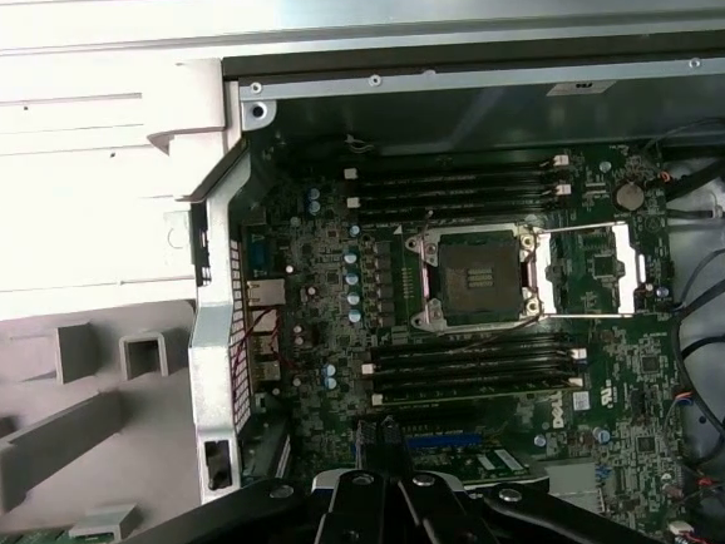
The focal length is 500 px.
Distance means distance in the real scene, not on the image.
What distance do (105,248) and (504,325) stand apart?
0.986 ft

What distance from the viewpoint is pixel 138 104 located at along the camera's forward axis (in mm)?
372

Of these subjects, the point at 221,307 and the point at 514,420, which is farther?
the point at 514,420

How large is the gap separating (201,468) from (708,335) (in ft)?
1.22

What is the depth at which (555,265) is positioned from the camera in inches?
14.27

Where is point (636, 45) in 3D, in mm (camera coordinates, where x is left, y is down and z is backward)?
(-117, -97, -213)

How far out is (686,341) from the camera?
14.75 inches

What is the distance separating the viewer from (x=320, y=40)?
37.6 cm

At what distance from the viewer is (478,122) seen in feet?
0.96

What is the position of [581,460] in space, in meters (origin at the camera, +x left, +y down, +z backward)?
(-0.158, 0.136, -0.358)

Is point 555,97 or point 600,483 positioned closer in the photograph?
point 555,97

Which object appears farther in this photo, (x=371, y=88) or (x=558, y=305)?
(x=558, y=305)

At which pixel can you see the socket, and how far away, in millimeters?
(477,276), 357 millimeters

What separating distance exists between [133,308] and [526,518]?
338 mm

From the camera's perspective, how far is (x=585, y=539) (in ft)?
0.28

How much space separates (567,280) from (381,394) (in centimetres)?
15.8

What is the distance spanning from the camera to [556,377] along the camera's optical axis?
13.82 inches

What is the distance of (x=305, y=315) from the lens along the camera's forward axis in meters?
0.35
